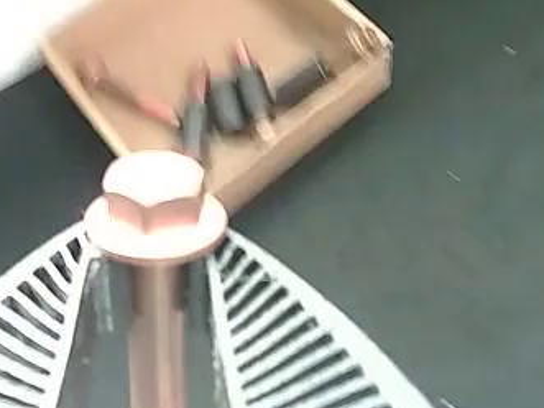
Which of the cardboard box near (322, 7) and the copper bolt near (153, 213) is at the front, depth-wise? the copper bolt
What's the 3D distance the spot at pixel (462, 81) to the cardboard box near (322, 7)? 95 mm
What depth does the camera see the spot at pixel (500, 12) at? 476 mm
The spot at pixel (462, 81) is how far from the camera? 455 mm
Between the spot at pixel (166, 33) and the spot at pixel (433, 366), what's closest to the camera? the spot at pixel (433, 366)
